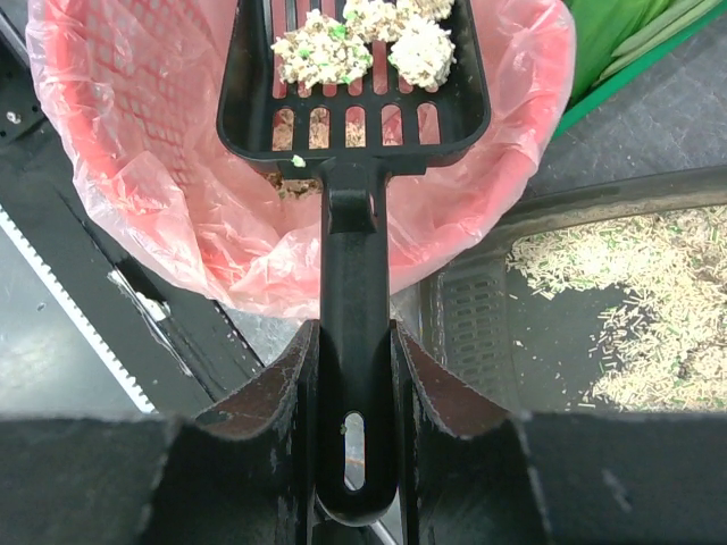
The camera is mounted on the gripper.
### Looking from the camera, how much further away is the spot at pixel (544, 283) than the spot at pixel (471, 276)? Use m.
I'd say 0.07 meters.

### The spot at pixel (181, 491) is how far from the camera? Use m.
Around 0.04 meters.

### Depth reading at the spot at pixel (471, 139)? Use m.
I'd say 0.16 meters.

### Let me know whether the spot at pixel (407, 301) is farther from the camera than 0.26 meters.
Yes

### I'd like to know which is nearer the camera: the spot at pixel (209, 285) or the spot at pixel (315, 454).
The closer one is the spot at pixel (315, 454).

